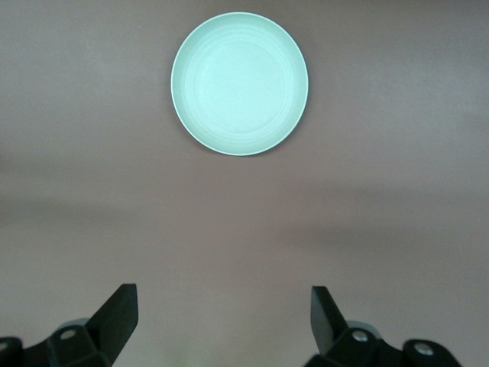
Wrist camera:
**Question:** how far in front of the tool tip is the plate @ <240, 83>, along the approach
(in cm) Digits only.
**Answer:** 36.3

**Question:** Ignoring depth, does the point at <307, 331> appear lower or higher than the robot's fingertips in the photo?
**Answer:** lower

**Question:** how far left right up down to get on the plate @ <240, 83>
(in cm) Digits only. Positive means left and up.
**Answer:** -0.4, +19.1

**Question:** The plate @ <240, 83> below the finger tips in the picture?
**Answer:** no

